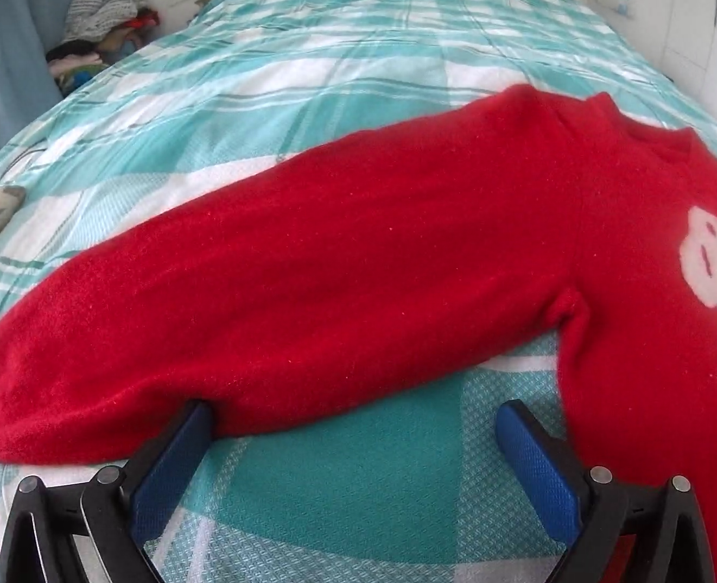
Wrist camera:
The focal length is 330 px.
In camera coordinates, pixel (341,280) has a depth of 4.5 in.
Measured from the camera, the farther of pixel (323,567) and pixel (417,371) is pixel (417,371).
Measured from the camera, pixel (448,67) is 9.3 in away.
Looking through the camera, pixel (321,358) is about 3.9 in away.
